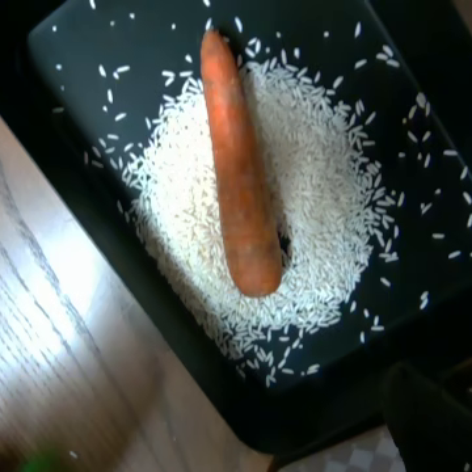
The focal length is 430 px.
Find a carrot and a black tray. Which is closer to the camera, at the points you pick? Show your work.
Carrot: pixel (247, 220), depth ≈ 21.1 cm
Black tray: pixel (296, 417), depth ≈ 23.8 cm
Comparison: 21.1 < 23.8
Closer to the camera: carrot
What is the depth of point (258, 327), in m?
0.247
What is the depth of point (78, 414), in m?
0.273
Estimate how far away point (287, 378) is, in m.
0.253
